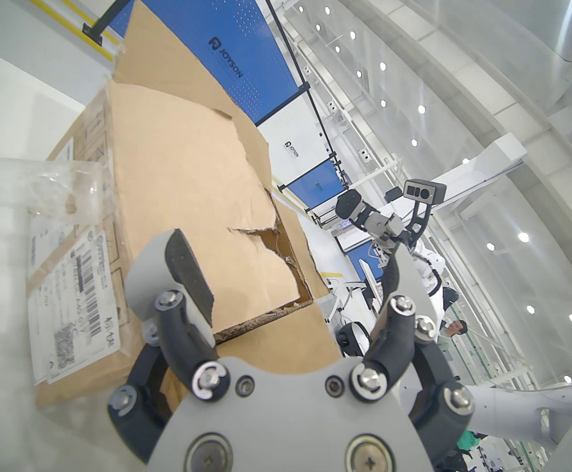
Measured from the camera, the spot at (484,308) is 6.89 meters away.
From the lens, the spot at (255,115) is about 2.39 meters away.
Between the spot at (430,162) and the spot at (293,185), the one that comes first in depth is the spot at (293,185).
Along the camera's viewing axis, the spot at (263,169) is 0.43 meters out.
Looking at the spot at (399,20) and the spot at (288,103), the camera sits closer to the spot at (288,103).
